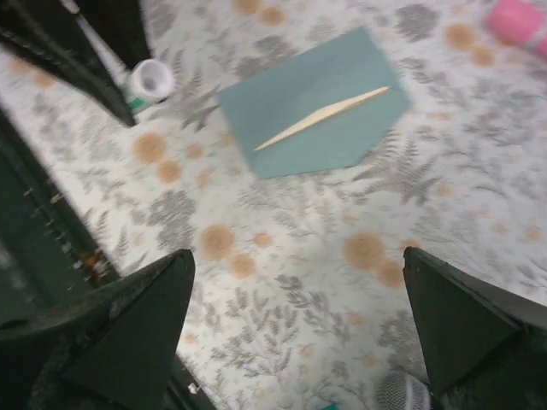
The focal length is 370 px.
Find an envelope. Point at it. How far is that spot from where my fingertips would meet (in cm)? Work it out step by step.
Where the fingertips would meet: pixel (298, 254), depth ~ 14.9 cm
Envelope: pixel (314, 102), depth ~ 46.7 cm
Ahead = object depth - fingertip depth = 46.7 - 14.9 = 31.8 cm
Right of the fingertips ~ 1.9 cm
Down from the fingertips ~ -15.3 cm
Distance = sqrt(ahead**2 + right**2 + down**2) = sqrt(31.8**2 + 1.9**2 + (-15.3)**2) = 35.3 cm
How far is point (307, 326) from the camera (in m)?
0.414
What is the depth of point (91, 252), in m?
0.439
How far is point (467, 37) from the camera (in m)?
0.487
